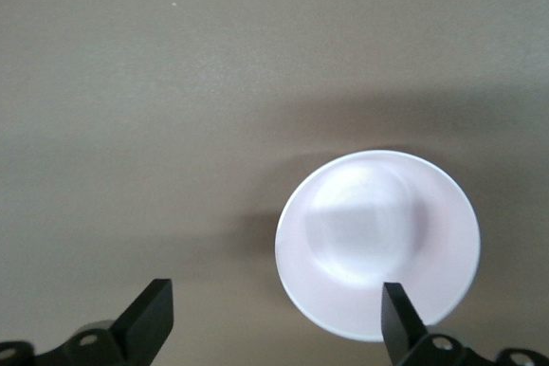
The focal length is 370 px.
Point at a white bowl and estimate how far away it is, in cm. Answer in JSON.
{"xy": [376, 217], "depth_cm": 26.3}
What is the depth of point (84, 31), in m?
0.251
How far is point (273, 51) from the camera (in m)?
0.250
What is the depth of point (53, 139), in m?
0.264
